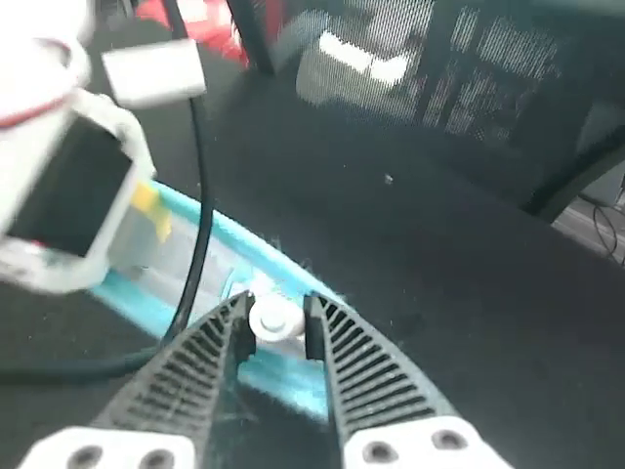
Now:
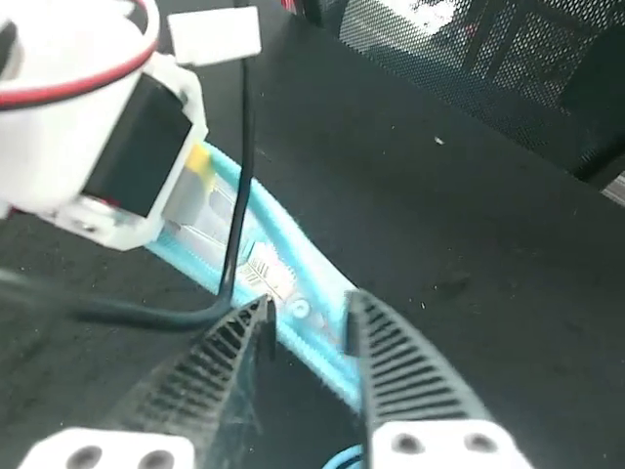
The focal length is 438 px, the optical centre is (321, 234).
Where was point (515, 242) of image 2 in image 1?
[472, 279]
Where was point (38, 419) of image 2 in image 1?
out of view
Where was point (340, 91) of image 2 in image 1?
[298, 140]
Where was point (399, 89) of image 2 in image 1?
[355, 137]
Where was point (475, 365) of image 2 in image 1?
hidden
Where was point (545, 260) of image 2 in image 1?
[503, 295]
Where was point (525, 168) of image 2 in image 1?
[478, 207]
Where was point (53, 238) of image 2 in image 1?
out of view
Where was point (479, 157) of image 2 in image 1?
[434, 198]
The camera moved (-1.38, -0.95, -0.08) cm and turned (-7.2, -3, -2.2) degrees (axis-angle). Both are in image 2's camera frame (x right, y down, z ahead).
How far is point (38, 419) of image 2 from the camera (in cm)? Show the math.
In image 1: out of view, so can't triangulate
Depth by eye: about 26.5 cm
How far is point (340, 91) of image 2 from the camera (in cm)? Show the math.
In image 1: (298, 140)
Lens distortion: small
Corrected for the turn = (298, 140) rotated by (7.2, 3, 2.2) degrees = (325, 80)
Parallax in x = 325 - 340 = -15 px
Pixels from centre = 325 - 321 = 4 px
Depth = (focal length * move right - pixels from centre * move ahead) / parallax = (438 * (-1.38) - 4 * (-0.08)) / (-15) = (-604.44 - (-0.32)) / (-15) = -604.12 / (-15) = 40.3 cm
